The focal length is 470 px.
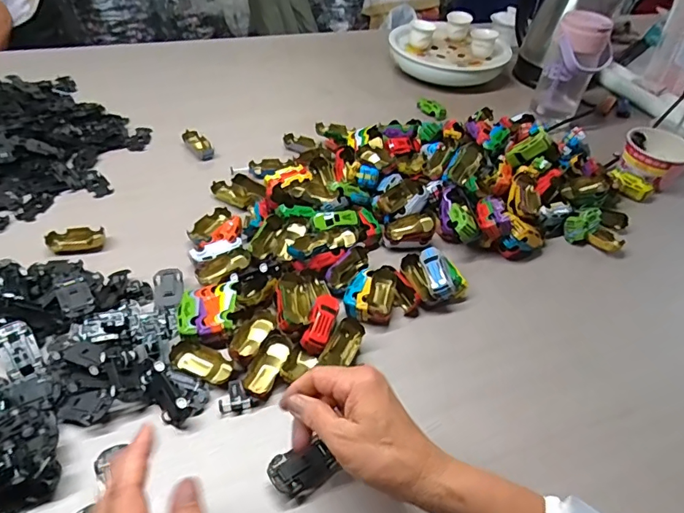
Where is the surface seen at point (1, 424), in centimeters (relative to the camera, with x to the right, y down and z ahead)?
(-28.0, 13.8, 38.8)

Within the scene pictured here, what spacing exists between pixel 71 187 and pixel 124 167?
0.079m

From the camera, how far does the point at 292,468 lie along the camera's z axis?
0.390 meters

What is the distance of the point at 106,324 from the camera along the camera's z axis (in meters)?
0.467

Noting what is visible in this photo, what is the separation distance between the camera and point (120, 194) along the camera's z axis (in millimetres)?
654

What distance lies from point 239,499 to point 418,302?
272 mm

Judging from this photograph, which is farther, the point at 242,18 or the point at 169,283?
the point at 242,18

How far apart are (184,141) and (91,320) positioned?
358mm

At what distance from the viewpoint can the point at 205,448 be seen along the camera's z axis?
412mm

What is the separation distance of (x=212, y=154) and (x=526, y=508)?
0.620 meters

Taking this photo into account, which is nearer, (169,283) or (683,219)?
(169,283)

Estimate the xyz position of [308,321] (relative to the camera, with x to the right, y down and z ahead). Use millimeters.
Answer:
(-35, 67, 484)

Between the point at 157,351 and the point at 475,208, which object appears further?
the point at 475,208

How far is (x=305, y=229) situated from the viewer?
0.596 m

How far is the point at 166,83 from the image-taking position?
0.964 metres

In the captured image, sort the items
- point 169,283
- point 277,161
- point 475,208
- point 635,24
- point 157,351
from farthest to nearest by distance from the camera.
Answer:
1. point 635,24
2. point 277,161
3. point 475,208
4. point 169,283
5. point 157,351

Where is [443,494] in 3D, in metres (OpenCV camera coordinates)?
(0.066, 0.154, 0.305)

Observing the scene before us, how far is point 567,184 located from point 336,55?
1.837 ft

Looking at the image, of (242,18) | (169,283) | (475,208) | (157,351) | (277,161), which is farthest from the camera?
(242,18)

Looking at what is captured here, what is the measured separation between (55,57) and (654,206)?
106.6 centimetres

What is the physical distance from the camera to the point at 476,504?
0.993 feet

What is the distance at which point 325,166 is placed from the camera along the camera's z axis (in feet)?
2.223

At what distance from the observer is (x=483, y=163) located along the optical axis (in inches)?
26.17
